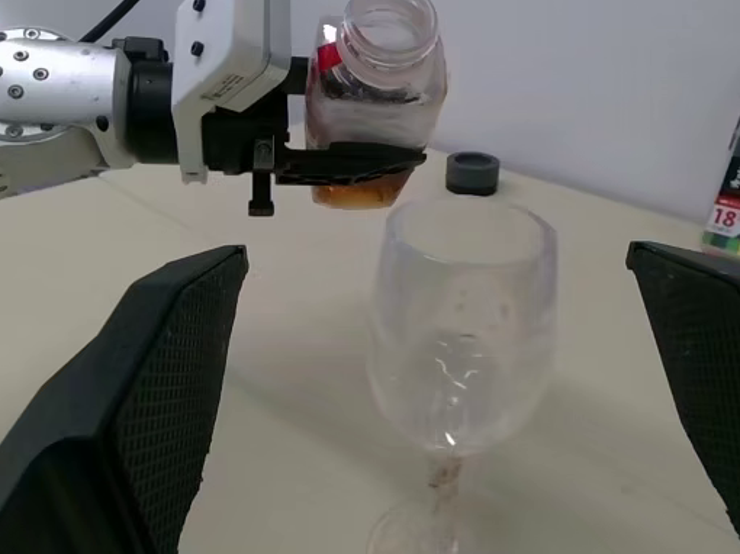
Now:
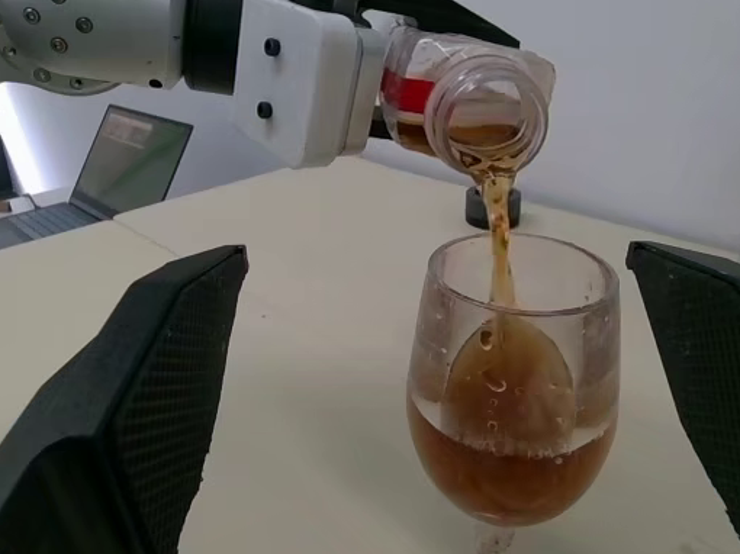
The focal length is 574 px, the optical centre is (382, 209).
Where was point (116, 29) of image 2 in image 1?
moved
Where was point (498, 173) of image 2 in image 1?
moved
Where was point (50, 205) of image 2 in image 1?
hidden
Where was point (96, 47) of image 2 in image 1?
moved
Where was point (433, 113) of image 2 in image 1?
moved
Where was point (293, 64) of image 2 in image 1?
moved
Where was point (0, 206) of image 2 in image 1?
out of view
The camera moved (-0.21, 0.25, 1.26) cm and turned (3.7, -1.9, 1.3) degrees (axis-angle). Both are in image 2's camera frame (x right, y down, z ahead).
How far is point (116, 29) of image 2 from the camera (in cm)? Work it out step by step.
Same point in image 1: it moved, so can't triangulate
Depth ≈ 20.6 cm
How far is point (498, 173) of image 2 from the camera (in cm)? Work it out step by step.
Same point in image 1: it moved, so can't triangulate
Depth ≈ 17.5 cm
